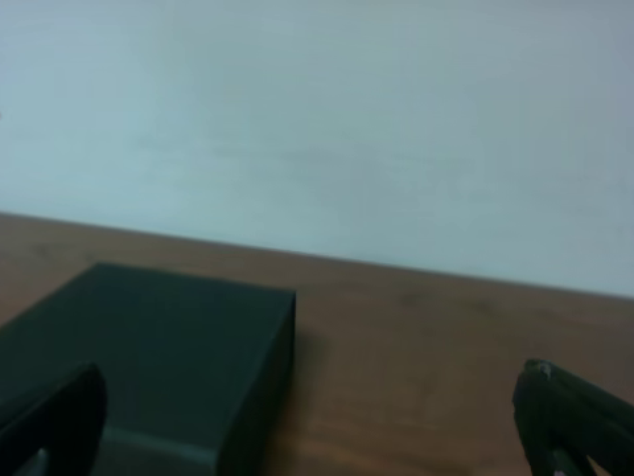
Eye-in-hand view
Q: Need the farther of the spot at pixel (481, 286) and the spot at pixel (297, 386) from the camera.
A: The spot at pixel (481, 286)
Q: Give me the depth of the spot at pixel (480, 300). (Unit: millimetres)
A: Around 545 mm
Q: Which one is deeper in the image, the spot at pixel (620, 270) or the spot at pixel (600, 45)?
A: The spot at pixel (620, 270)
Q: How far apart are the spot at pixel (419, 201) and the spot at pixel (481, 286) in real space, point to point? (Unit: millimetres)
A: Around 141 mm
Q: Under 400 mm from the camera, the spot at pixel (23, 87)? (yes/no)
A: No
Q: distance from camera to the spot at pixel (419, 201)? (Unit: millimetres)
A: Around 594 mm
Q: If I drew a straight line from the spot at pixel (297, 386) to the spot at pixel (480, 300), how long would it be? (Unit: millimetres)
A: Around 280 mm
